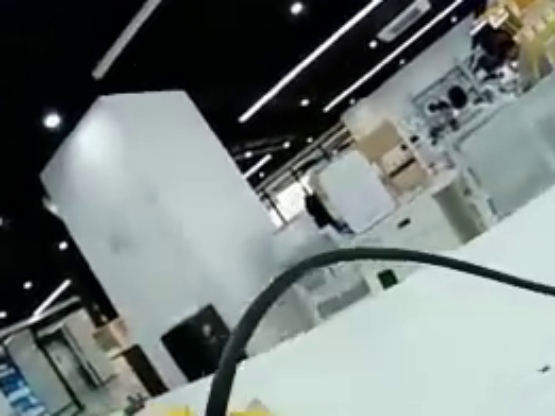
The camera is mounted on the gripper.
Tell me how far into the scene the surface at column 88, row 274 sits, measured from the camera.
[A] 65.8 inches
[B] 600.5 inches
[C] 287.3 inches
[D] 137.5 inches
D
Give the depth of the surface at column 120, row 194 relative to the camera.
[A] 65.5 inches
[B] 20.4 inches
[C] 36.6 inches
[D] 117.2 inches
D
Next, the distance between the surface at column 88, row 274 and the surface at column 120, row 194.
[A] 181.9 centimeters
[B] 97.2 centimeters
B
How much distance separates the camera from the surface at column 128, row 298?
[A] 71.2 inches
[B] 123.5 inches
B
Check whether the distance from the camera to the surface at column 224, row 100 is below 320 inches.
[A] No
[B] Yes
B
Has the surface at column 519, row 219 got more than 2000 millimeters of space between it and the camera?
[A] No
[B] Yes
A
